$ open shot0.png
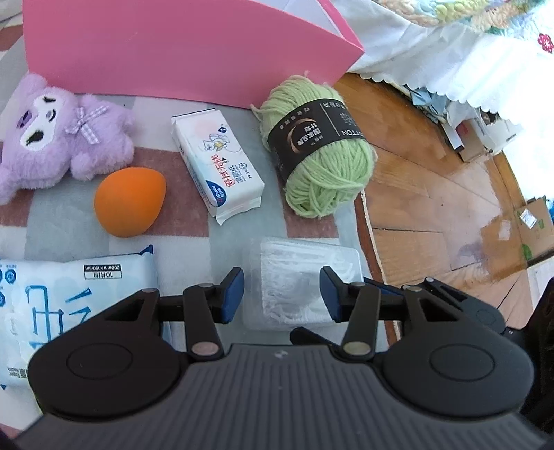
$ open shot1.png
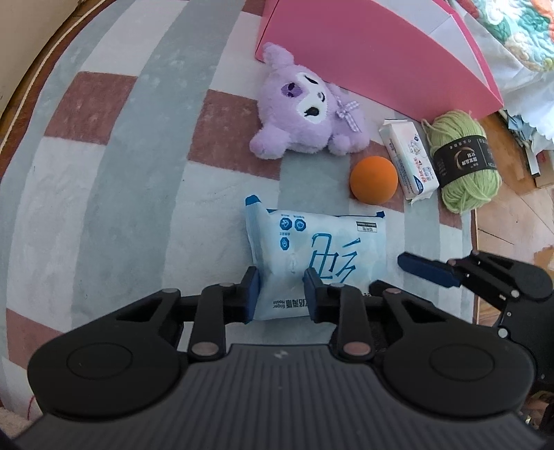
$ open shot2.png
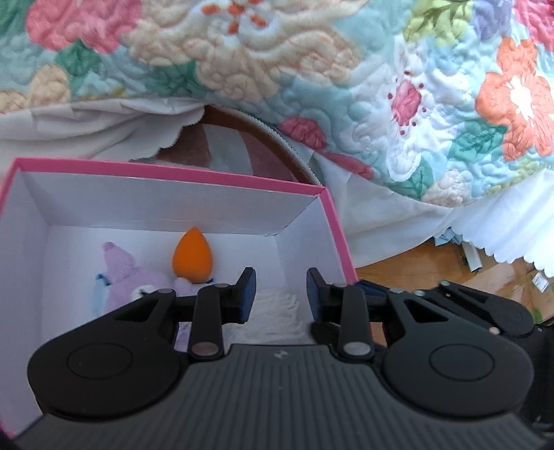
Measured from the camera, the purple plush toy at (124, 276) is seventeen centimetres away.
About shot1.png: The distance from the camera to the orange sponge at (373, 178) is twenty centimetres.
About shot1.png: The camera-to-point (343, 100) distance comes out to twenty centimetres.
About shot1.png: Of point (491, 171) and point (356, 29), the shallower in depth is point (356, 29).
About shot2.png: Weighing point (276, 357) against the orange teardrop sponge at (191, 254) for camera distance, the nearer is point (276, 357).
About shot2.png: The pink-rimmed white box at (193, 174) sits nineteen centimetres from the camera.
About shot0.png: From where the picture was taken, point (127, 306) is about eight centimetres away.
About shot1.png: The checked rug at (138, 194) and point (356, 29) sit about twenty-one centimetres from each other.
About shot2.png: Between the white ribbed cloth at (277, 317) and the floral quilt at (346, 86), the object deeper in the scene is the white ribbed cloth.
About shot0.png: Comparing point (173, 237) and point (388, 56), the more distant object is point (388, 56).
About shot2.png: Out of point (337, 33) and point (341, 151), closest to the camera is point (337, 33).
